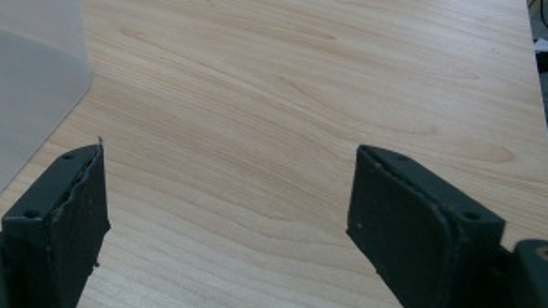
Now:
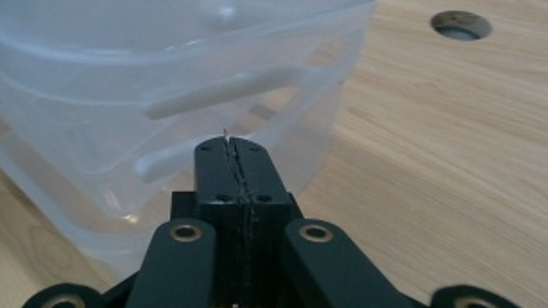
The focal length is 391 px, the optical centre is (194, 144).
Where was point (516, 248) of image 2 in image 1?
[274, 141]
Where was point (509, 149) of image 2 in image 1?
[271, 52]
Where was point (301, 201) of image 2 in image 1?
[61, 133]
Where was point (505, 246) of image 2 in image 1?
[265, 141]
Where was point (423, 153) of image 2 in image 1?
[193, 64]
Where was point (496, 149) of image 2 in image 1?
[260, 53]
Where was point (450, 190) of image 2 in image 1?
[218, 97]
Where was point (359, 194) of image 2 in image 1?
[126, 115]
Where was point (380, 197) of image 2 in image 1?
[148, 115]
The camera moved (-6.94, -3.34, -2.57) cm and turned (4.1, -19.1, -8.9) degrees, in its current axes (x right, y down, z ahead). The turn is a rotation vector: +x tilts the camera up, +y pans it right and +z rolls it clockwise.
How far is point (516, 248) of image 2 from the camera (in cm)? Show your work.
Same point in image 1: (274, 141)
Lens distortion: small
Without the rotation = (274, 141) rotated by (-4.1, 19.1, 8.9) degrees = (423, 196)
Disparity in x = 423 - 516 = -93 px
Pixels from centre = 423 - 194 = 229 px
Depth = (focal length * move right - pixels from centre * move ahead) / disparity = (391 * (-6.94) - 229 * (-2.57)) / (-93) = (-2713.54 - (-588.53)) / (-93) = -2125.01 / (-93) = 22.8 cm
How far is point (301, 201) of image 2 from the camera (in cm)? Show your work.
Same point in image 1: (61, 133)
Lens distortion: small
Without the rotation = (61, 133) rotated by (-4.1, 19.1, 8.9) degrees = (197, 151)
Disparity in x = 197 - 301 = -104 px
Pixels from centre = 197 - 194 = 3 px
Depth = (focal length * move right - pixels from centre * move ahead) / disparity = (391 * (-6.94) - 3 * (-2.57)) / (-104) = (-2713.54 - (-7.71)) / (-104) = -2705.83 / (-104) = 26.0 cm
